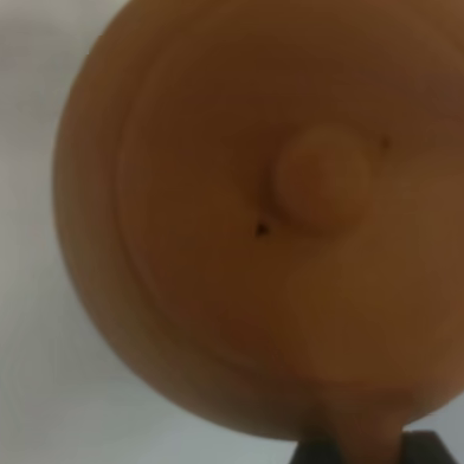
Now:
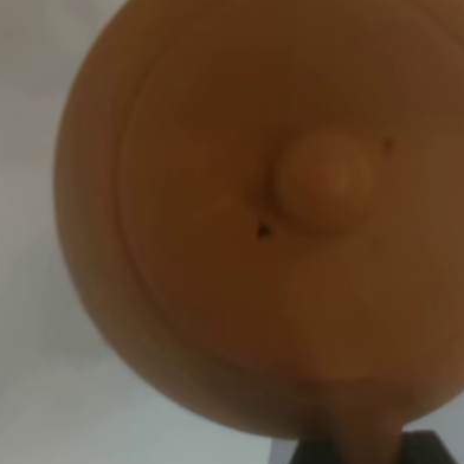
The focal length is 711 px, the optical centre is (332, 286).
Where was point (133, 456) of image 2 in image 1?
[168, 452]
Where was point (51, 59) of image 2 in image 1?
[47, 53]
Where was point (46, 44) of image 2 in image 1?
[41, 38]
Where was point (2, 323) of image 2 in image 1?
[20, 321]
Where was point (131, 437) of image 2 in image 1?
[165, 433]
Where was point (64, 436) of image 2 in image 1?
[94, 433]
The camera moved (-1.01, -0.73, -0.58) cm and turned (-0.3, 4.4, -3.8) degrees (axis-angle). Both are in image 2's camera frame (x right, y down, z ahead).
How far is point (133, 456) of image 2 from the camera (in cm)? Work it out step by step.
In image 1: (168, 452)
Lens distortion: small
With the camera's turn undone = (168, 452) rotated by (0.3, -4.4, 3.8) degrees = (99, 438)
Disparity in x = 99 − 133 = -34 px
Pixels from centre = 99 − 332 = -233 px
Depth = (focal length × move right − pixels from centre × move ahead) ÷ disparity = (711 × (-1.01) − (-233) × (-0.58)) ÷ (-34) = (-718.11 − 135.14) ÷ (-34) = -853.25 ÷ (-34) = 25.1 cm
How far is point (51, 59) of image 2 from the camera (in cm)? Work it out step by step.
In image 1: (47, 53)
Lens distortion: small
With the camera's turn undone = (47, 53) rotated by (0.3, -4.4, 3.8) degrees = (-2, 20)
Disparity in x = -2 − 51 = -53 px
Pixels from centre = -2 − 332 = -334 px
Depth = (focal length × move right − pixels from centre × move ahead) ÷ disparity = (711 × (-1.01) − (-334) × (-0.58)) ÷ (-53) = (-718.11 − 193.72) ÷ (-53) = -911.83 ÷ (-53) = 17.2 cm
